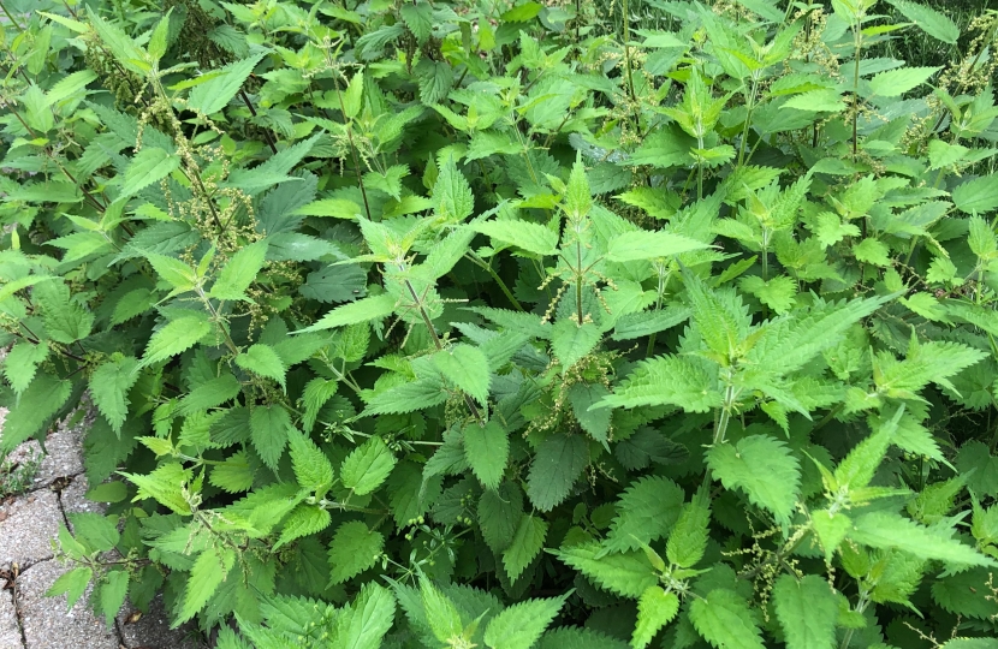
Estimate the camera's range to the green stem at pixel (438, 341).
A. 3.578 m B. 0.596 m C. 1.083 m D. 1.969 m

B

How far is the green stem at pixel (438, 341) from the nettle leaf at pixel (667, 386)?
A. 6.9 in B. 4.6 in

A

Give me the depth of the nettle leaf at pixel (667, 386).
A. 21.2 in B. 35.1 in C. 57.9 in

A

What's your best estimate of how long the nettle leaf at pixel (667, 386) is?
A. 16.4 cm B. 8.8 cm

B

